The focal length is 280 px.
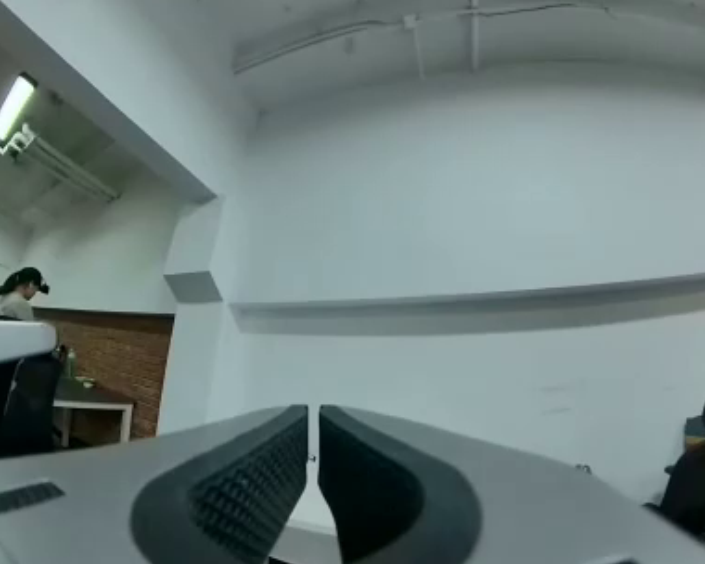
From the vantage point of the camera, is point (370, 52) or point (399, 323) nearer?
point (399, 323)

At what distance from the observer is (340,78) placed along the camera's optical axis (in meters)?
1.842

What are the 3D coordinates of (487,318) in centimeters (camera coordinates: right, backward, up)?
(65.3, -132.1, -17.8)

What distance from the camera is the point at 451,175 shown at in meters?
1.443

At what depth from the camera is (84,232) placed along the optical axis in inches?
102.58

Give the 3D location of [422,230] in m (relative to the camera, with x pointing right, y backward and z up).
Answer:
(0.351, -1.386, 0.252)

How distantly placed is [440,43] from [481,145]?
85.9 cm

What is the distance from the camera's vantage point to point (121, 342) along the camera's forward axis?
6.466ft

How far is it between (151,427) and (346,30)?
3163mm

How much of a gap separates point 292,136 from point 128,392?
8.033ft

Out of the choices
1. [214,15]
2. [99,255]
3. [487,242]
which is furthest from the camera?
[99,255]

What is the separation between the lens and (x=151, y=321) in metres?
1.943

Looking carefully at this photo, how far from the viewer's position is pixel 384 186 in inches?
60.25

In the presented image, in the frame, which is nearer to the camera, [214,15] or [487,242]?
[487,242]

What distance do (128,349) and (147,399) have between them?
516 mm

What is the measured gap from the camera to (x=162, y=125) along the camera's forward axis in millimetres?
1166

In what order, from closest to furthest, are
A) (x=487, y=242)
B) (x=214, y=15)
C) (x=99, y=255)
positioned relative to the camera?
(x=487, y=242)
(x=214, y=15)
(x=99, y=255)

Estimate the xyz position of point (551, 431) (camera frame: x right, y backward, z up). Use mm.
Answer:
(905, -1073, -668)

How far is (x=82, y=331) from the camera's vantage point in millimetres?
2189

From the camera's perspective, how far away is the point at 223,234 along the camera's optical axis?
5.084 ft

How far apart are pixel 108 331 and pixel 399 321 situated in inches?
103.67

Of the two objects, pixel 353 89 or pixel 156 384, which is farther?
pixel 353 89

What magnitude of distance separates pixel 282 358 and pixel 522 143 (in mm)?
1825
